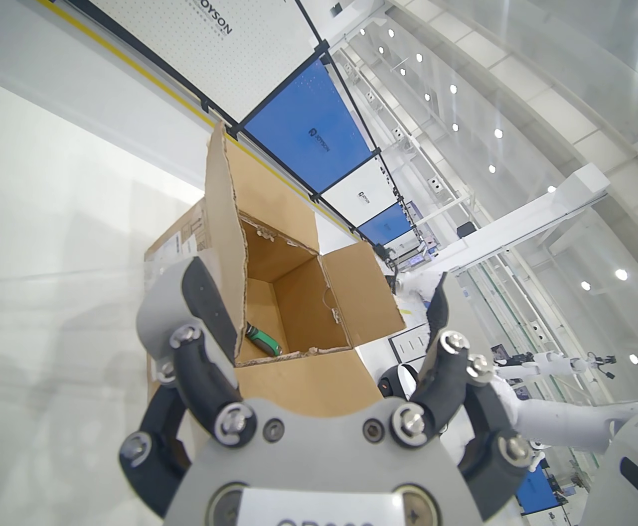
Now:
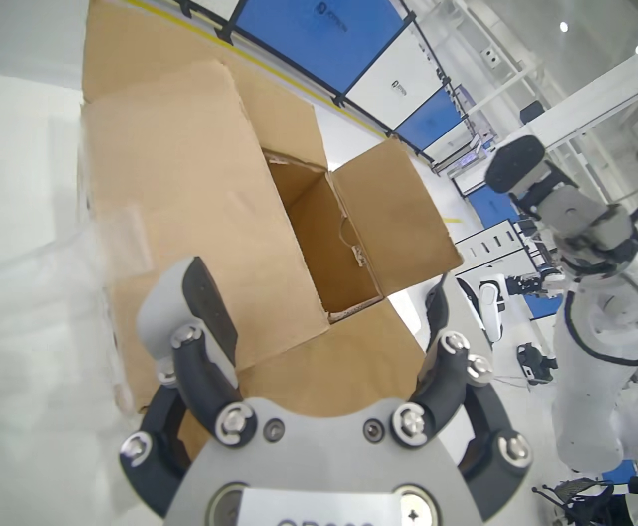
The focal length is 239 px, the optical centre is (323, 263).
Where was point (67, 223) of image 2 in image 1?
[136, 257]
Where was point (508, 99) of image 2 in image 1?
[448, 217]
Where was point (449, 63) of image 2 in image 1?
[403, 183]
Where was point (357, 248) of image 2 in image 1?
[335, 310]
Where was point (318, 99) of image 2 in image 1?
[299, 195]
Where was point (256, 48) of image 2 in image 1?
[256, 147]
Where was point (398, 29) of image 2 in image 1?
[366, 157]
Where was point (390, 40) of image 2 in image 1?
[360, 163]
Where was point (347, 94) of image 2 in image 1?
[322, 195]
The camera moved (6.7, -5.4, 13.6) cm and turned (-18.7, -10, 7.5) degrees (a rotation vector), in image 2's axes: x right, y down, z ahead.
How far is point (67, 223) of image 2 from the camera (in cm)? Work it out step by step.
In image 1: (136, 257)
Lens distortion: too large to triangulate
Depth by eye ≈ 26.5 cm
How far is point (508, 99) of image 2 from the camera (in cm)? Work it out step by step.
In image 1: (448, 217)
Lens distortion: too large to triangulate
Depth by eye ≈ 461.5 cm
